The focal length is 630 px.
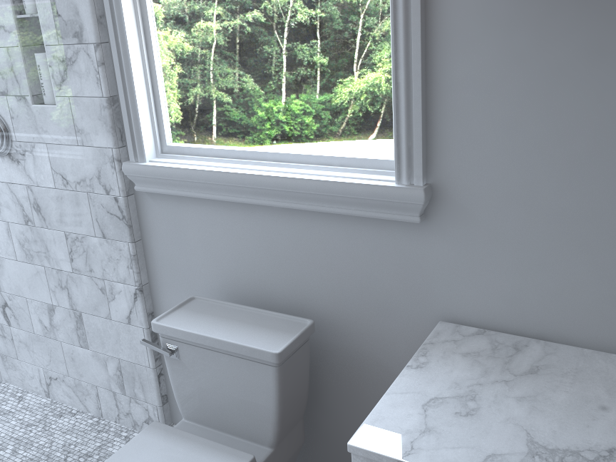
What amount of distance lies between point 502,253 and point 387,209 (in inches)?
11.8

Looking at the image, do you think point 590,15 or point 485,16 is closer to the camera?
point 590,15

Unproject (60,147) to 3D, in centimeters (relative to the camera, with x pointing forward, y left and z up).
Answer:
(455, 177, 60)

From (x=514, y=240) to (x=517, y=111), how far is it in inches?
12.1

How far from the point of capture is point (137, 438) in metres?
1.77

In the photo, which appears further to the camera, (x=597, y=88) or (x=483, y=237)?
(x=483, y=237)

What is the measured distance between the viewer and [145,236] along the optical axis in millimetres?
2144

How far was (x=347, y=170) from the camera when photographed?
169 centimetres

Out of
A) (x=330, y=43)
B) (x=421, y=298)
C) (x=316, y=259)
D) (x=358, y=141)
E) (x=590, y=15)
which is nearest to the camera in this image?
(x=590, y=15)

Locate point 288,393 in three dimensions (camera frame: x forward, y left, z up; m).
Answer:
(1.73, 0.05, -0.44)

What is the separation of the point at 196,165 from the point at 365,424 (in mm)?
972

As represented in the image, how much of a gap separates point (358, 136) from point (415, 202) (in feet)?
40.1

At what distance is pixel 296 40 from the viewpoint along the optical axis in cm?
1338

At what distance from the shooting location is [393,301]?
1.72m

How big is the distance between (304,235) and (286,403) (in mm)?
467

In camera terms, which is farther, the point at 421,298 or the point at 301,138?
the point at 301,138

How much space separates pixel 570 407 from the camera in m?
1.28

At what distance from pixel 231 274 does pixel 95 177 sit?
9.68 feet

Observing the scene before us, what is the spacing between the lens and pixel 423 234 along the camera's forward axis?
5.28ft

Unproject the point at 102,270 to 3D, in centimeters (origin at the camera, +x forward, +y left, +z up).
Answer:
(446, 144, -28)

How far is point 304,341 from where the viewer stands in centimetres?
176

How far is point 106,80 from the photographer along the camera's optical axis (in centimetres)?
195

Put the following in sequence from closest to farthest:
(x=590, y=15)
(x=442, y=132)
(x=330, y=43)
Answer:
(x=590, y=15), (x=442, y=132), (x=330, y=43)
